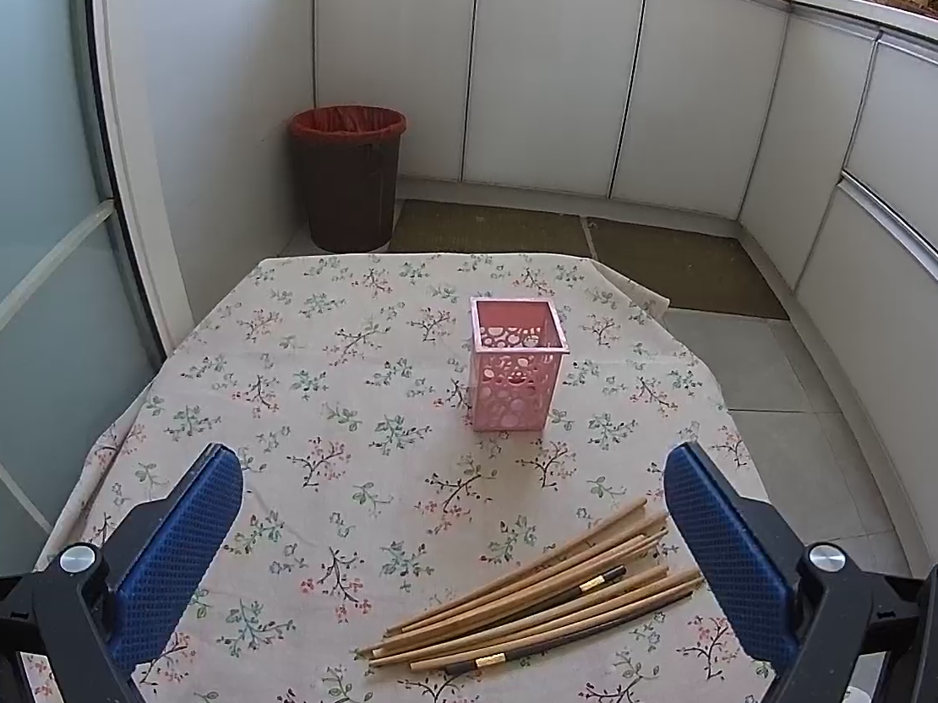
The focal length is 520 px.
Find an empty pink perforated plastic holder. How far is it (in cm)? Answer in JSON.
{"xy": [518, 364], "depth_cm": 42.6}
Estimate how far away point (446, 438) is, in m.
0.47
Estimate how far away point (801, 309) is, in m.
1.04
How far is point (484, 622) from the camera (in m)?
0.32
